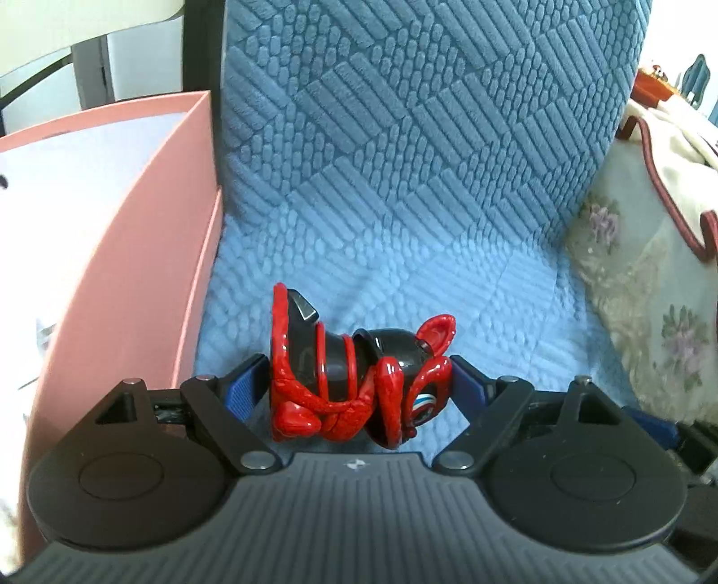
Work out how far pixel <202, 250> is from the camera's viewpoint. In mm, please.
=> 208mm.
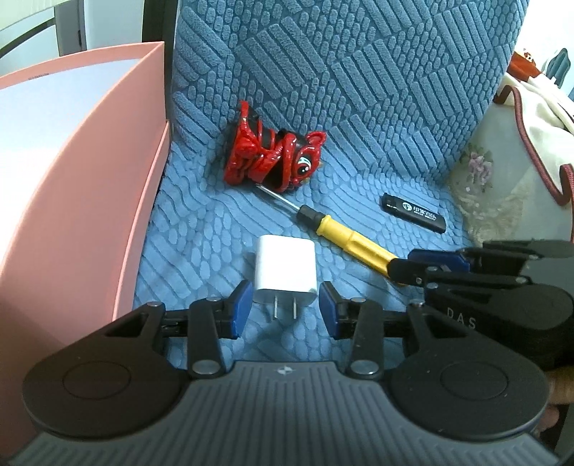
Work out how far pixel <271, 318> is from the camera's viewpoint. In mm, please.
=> 177mm.
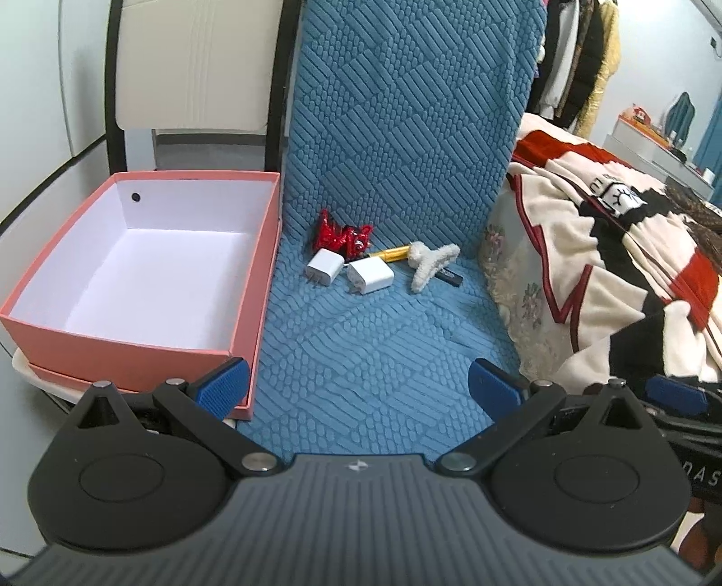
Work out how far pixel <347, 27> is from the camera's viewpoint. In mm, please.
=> 371mm.
